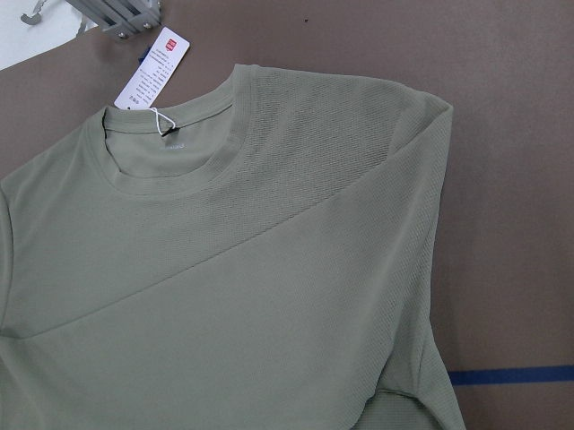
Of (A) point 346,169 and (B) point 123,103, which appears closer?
(A) point 346,169

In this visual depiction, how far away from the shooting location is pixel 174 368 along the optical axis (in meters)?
0.37

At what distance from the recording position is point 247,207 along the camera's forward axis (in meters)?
0.38

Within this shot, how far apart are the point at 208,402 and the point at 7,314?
0.895ft

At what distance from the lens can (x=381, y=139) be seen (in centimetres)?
34.6

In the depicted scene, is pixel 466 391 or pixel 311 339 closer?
pixel 466 391

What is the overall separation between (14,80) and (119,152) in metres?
0.21

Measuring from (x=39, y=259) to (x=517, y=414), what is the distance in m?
0.47

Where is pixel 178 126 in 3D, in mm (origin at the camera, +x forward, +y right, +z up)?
(421, -112, 88)

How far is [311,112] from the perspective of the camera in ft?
1.22

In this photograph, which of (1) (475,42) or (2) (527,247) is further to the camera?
(1) (475,42)

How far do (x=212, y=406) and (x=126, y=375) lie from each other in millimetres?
97

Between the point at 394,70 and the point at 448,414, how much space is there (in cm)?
26.9

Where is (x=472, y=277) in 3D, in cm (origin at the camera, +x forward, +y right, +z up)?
(30.5, 13.5, -4.7)

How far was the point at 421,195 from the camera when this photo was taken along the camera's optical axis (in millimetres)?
316

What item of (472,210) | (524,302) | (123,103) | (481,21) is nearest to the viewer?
(524,302)

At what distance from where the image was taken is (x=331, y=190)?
1.159 ft

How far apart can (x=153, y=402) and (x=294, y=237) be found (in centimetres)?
19.7

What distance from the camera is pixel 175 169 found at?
41.3cm

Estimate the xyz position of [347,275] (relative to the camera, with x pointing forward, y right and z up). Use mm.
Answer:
(335, 48, -50)

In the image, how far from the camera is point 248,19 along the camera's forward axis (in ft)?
1.36

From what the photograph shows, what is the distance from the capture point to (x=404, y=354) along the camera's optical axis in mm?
300

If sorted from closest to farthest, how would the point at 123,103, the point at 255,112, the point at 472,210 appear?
the point at 472,210 → the point at 255,112 → the point at 123,103
